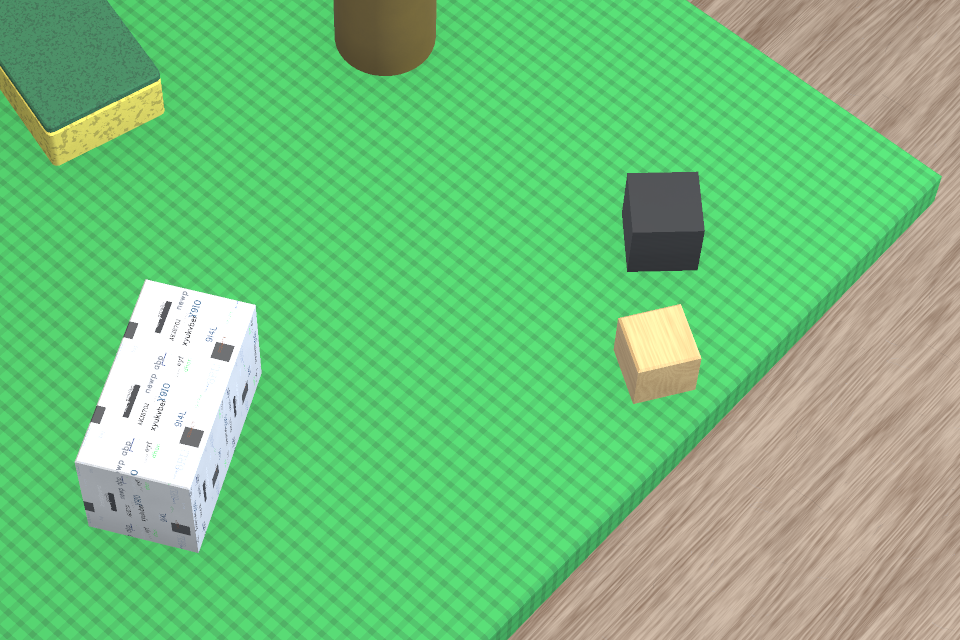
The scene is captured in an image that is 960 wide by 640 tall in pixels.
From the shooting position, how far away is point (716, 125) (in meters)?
1.517

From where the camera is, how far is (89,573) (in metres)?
1.351

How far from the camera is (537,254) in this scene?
1465mm

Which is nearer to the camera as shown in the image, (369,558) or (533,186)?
(369,558)

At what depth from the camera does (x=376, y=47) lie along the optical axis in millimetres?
1504

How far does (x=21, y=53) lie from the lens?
4.857 ft

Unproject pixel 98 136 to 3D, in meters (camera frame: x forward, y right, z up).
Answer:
(1.486, -0.222, 0.107)

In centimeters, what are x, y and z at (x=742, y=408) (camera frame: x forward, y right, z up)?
(229.5, 23.6, -8.0)

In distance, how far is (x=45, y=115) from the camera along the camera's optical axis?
1.458m

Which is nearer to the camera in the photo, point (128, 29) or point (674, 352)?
point (674, 352)

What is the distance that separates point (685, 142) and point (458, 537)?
0.294m

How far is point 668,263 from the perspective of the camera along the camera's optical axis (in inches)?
57.26

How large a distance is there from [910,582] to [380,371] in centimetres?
91.8

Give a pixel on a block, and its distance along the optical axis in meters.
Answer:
(657, 353), 1.390 meters

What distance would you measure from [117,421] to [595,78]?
15.31 inches

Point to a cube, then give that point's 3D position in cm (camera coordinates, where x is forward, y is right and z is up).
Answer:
(662,221), at (143.0, 10.2, 5.5)

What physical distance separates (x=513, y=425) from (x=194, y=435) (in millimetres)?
189

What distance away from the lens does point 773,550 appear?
7.285 feet

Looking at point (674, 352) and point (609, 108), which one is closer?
point (674, 352)
